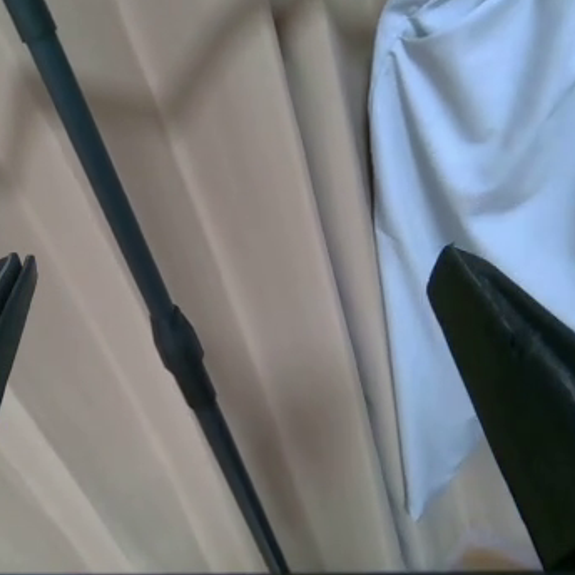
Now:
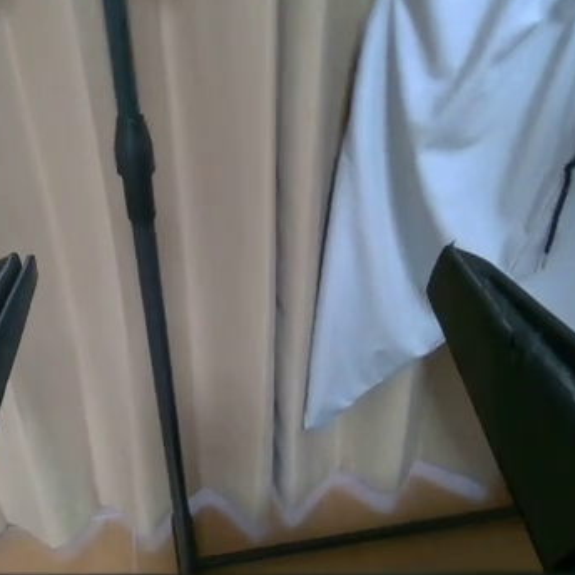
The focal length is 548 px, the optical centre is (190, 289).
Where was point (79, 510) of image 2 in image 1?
out of view
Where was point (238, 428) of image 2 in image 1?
[347, 525]
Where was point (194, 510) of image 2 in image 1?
out of view
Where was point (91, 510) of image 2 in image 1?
out of view
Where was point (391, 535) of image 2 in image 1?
out of view
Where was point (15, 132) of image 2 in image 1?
[52, 307]
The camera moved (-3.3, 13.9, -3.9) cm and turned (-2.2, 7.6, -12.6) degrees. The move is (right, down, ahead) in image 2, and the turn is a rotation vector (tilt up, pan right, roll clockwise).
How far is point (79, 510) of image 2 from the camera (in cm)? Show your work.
Same point in image 1: out of view, so can't triangulate
Estimated depth ≈ 104.5 cm
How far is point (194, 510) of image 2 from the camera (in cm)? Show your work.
Same point in image 1: out of view, so can't triangulate
Estimated depth ≈ 111.0 cm
